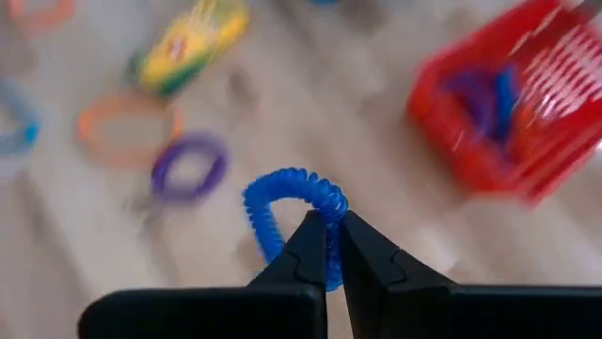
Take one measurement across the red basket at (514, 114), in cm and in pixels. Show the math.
Actual size ~ 11.6 cm
Edge pixels: (479, 29), (569, 172)
Size in pixels = sqrt((569 - 479)**2 + (172 - 29)**2) = 169 px
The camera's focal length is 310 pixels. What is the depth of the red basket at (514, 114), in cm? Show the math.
Distance = focal length * actual size / size in pixels = 310 * 11.6 / 169 = 21.3 cm
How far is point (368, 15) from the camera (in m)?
0.278
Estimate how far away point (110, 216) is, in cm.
20.5
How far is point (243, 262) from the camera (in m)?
0.207
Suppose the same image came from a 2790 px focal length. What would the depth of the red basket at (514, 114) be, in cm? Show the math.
Distance = focal length * actual size / size in pixels = 2790 * 11.6 / 169 = 191.5 cm
